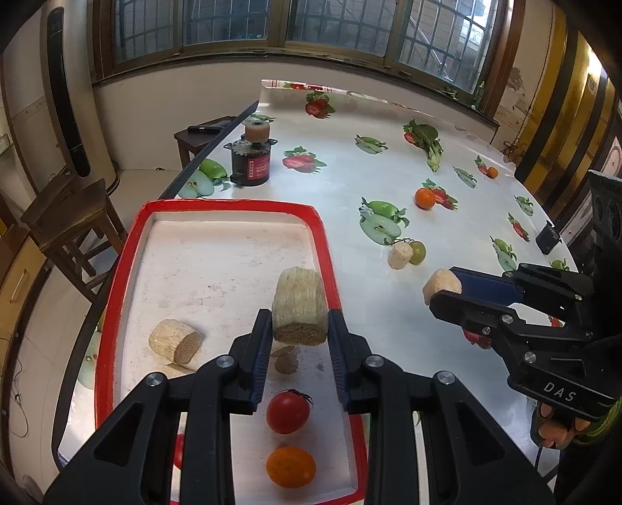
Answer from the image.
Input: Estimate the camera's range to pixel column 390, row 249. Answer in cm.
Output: 29 centimeters.
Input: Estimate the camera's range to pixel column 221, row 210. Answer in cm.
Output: 26 centimeters.
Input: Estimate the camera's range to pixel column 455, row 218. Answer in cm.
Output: 36 centimeters.
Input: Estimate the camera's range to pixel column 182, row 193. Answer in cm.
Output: 29 centimeters.
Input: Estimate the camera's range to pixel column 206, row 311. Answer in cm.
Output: 20 centimeters.
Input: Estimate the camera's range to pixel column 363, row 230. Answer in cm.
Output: 31 centimeters.
